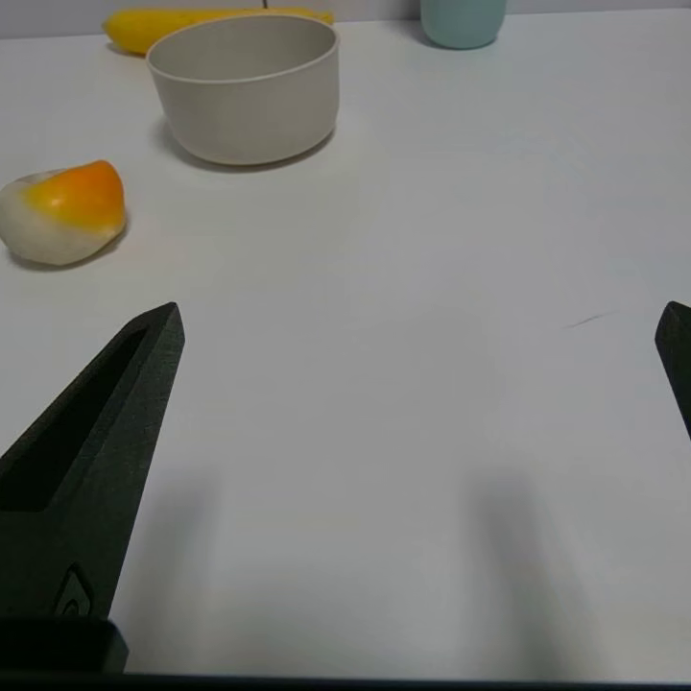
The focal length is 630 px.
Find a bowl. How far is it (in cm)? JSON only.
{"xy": [254, 116], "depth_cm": 35.8}
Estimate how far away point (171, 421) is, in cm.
23.9
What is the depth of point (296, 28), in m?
0.419
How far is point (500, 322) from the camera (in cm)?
27.6
